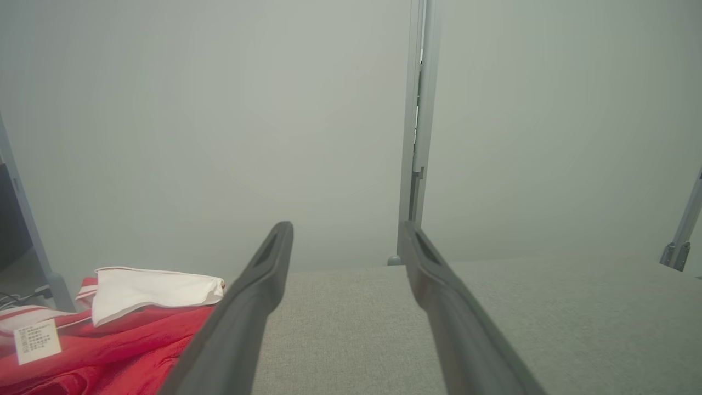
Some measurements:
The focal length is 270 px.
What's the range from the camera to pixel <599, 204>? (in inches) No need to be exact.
30 inches

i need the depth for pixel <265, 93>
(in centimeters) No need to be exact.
55 centimeters

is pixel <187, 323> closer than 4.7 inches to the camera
no

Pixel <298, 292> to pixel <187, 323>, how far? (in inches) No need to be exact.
7 inches

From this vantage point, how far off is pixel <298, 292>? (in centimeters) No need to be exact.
41 centimeters

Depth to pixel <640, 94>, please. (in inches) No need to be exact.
27 inches

